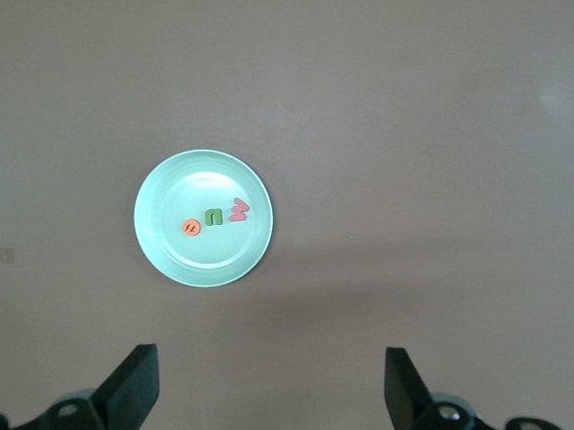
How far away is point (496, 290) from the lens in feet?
1.887

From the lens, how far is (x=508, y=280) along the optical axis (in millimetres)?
573

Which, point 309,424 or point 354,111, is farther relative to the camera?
point 309,424

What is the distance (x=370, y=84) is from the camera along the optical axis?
55.7 cm

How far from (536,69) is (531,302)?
0.350 metres

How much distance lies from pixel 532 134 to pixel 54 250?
0.739 meters

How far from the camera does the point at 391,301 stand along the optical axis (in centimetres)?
58.1

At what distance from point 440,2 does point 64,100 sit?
566 millimetres

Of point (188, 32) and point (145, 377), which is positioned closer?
point (145, 377)

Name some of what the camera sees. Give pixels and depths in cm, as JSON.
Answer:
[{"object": "green plate", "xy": [193, 258], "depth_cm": 58.1}]

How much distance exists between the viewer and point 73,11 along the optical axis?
22.10 inches

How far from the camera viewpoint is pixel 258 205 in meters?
0.566

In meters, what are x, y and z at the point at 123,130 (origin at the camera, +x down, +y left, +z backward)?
(-0.124, 0.241, -0.574)

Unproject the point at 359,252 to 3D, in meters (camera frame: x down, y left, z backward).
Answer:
(0.056, -0.109, -0.577)

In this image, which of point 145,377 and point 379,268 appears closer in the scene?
point 145,377

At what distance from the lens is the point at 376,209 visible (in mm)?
572

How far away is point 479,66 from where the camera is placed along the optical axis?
21.64 inches

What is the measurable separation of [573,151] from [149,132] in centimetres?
63.0
